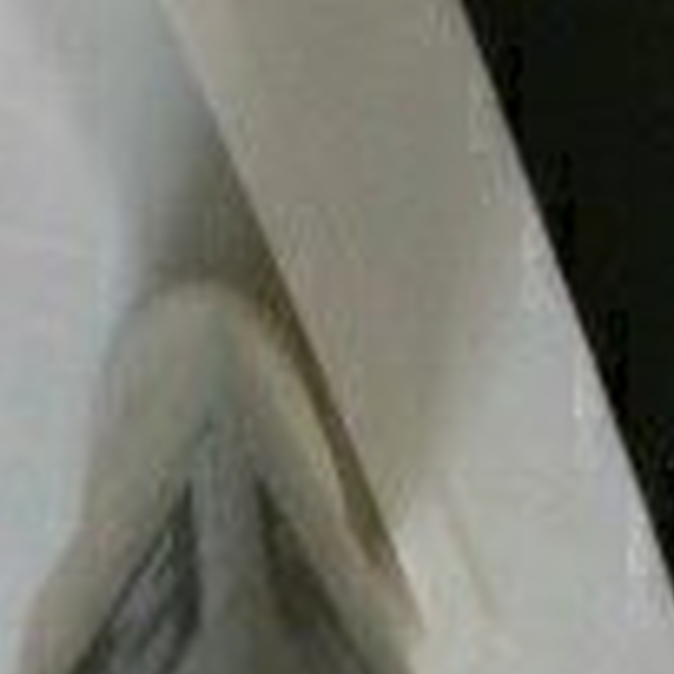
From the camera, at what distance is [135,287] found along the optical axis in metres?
0.145

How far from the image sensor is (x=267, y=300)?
0.148 metres

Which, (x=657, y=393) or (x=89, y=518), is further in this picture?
(x=657, y=393)

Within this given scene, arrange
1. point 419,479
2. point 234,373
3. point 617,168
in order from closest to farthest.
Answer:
point 234,373 < point 419,479 < point 617,168

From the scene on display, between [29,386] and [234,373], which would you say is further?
[29,386]

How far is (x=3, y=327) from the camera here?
142 millimetres

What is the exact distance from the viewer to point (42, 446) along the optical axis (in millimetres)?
145

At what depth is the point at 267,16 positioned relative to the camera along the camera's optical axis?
11.7 centimetres

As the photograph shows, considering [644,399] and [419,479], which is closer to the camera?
[419,479]

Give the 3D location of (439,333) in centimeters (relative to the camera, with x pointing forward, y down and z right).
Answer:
(12.5, 0.0, 1.2)

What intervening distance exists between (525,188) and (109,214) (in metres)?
0.057

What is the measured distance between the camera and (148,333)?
0.140m

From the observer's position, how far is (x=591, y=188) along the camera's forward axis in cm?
15.6

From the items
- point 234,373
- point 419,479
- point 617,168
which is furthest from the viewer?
point 617,168

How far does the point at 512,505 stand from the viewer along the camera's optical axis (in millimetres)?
130

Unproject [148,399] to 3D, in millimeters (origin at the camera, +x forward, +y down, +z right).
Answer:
(130, 4, -24)

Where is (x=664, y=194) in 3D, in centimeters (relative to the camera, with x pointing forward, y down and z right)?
(15.8, -1.2, 4.8)

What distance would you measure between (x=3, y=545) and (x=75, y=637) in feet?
0.171

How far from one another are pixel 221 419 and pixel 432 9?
41 millimetres

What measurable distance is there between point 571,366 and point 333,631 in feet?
0.166

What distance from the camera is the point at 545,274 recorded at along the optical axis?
0.126 meters
